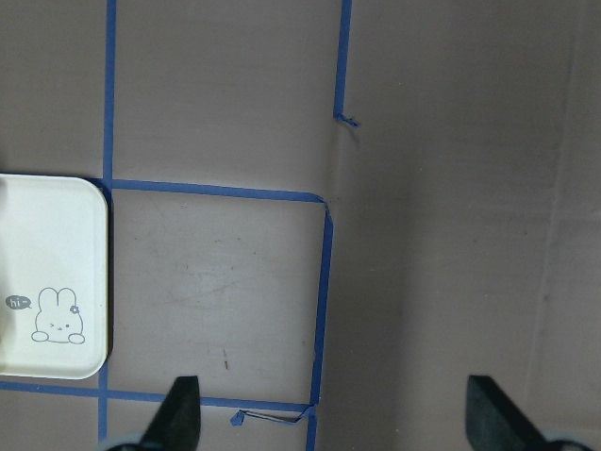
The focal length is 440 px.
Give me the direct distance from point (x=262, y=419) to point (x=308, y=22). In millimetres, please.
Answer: Best guess: 436 mm.
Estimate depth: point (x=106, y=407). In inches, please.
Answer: Depth: 20 in.
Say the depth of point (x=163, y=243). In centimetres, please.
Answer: 48 cm.
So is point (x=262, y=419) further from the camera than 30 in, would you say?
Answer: nope
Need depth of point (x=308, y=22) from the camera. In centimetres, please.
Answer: I'd estimate 45 cm.
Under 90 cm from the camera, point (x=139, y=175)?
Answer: yep
